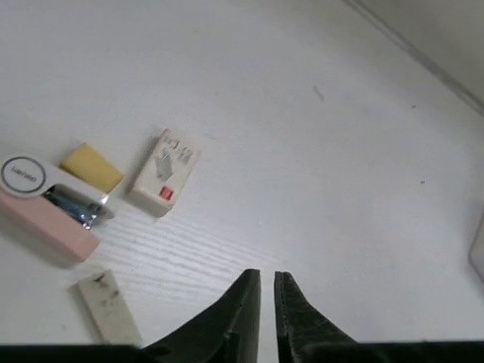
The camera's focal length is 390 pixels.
Is the small white boxed eraser at pixel column 158, row 183's width under 7cm? True or false?

true

Could you tell me how long the small white boxed eraser at pixel column 158, row 183 is in the real world? Measure in cm. Digits only.

5.9

please estimate depth for the pink stapler
Measure in cm. Digits only.

22.1

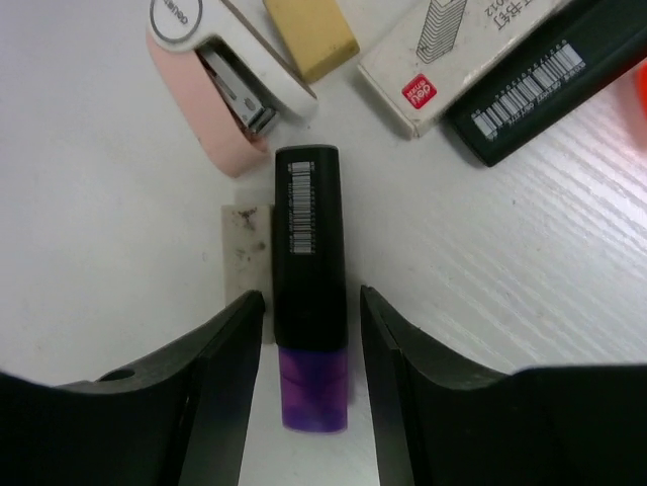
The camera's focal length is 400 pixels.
Is the purple marker's width under 1cm? True or false?

false

Could you tell me how long the purple marker is in the real world? Measure in cm. Digits only.

10.3

please estimate depth for the purple marker
Measure in cm. Digits only.

14.1

